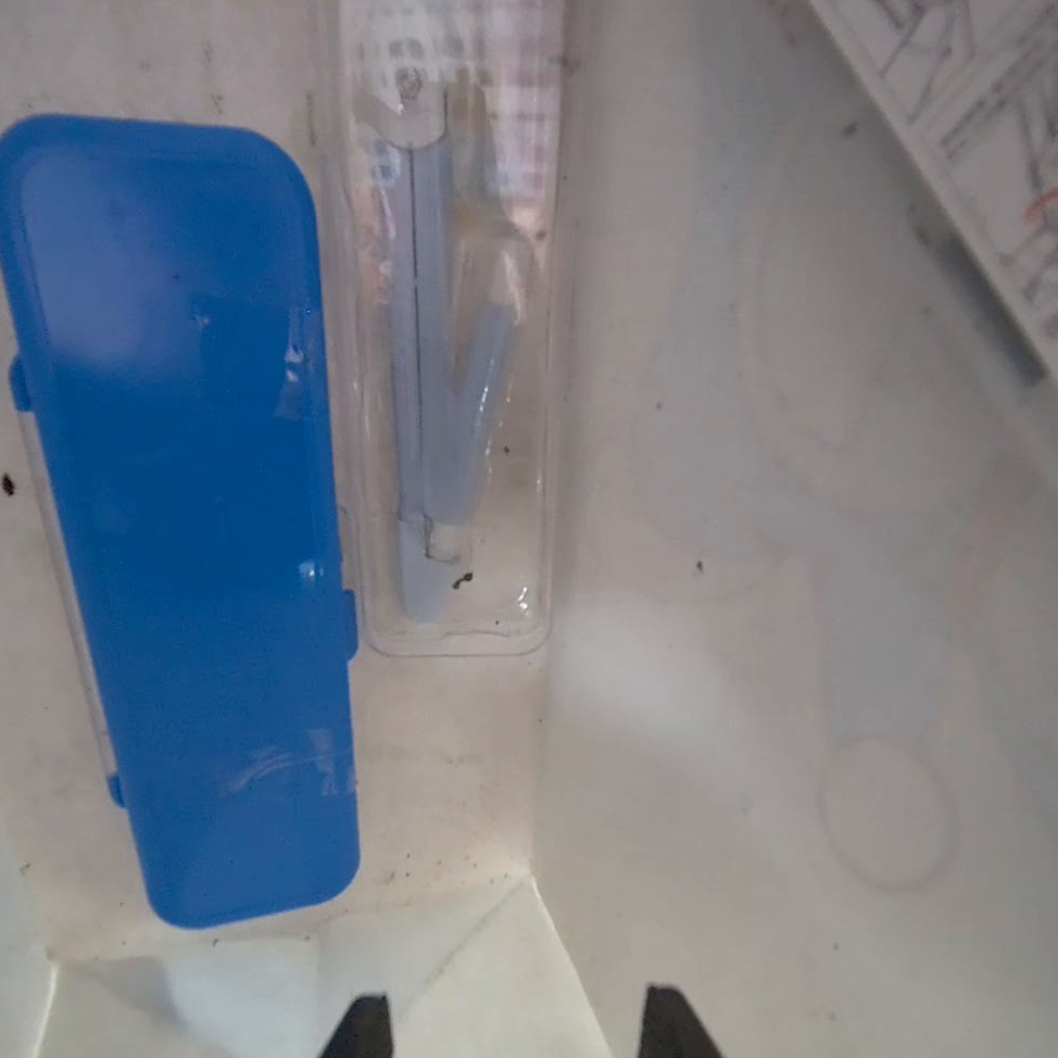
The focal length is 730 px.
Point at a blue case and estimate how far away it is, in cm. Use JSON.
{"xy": [156, 227], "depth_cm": 13.8}
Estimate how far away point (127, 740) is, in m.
0.193
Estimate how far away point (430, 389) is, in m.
0.167
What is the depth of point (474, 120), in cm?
14.3
